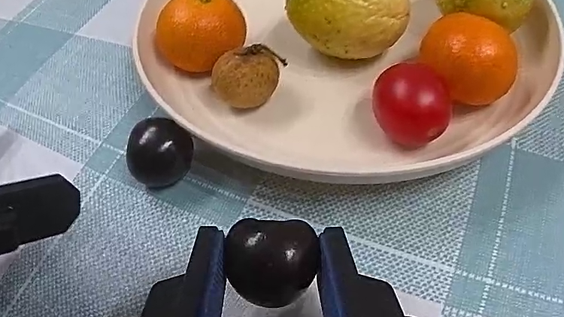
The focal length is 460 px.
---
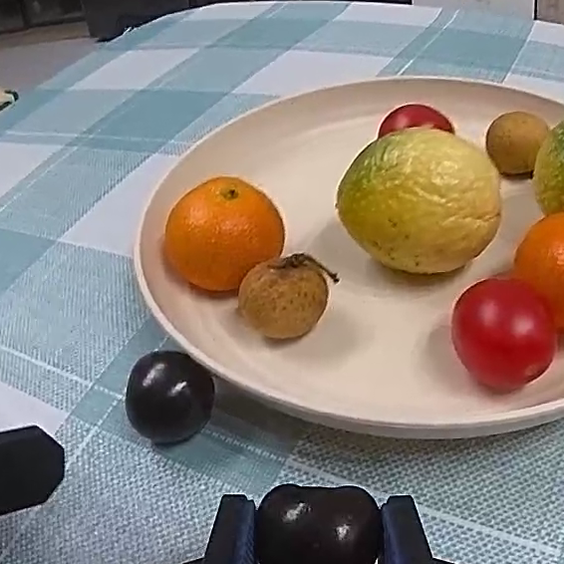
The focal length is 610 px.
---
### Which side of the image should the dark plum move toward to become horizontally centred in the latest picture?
Right

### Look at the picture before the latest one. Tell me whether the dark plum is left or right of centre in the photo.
Left

